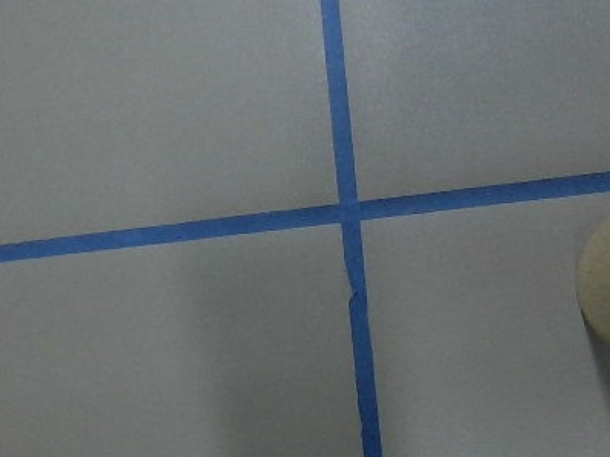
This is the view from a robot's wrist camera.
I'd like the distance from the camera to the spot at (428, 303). 359 millimeters
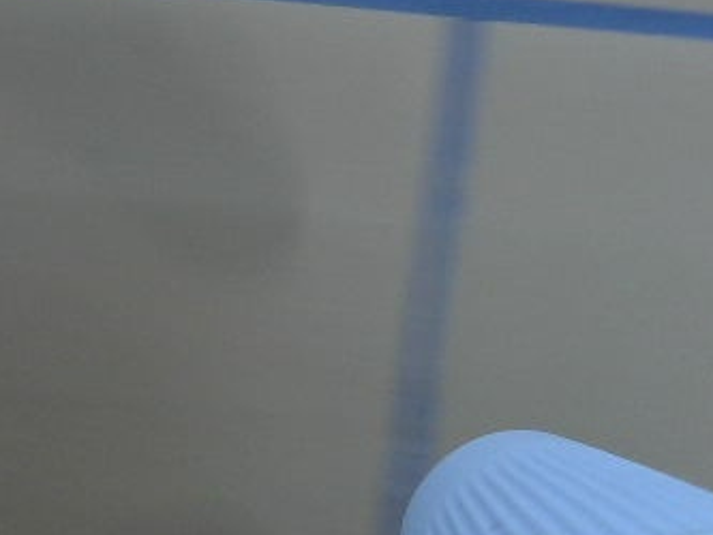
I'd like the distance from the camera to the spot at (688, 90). 365 millimeters
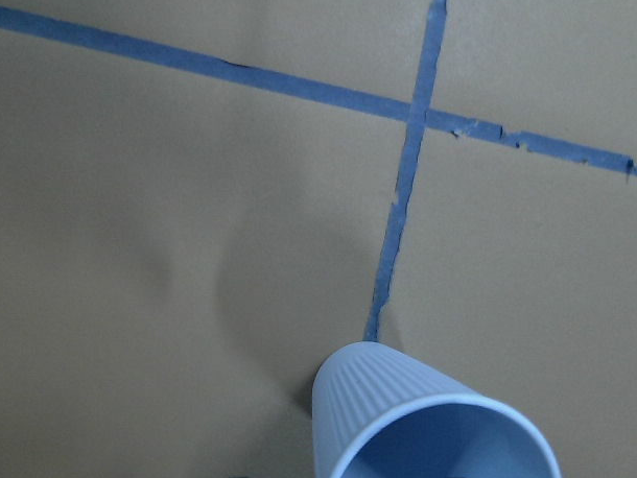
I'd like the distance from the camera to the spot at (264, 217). 246 millimeters
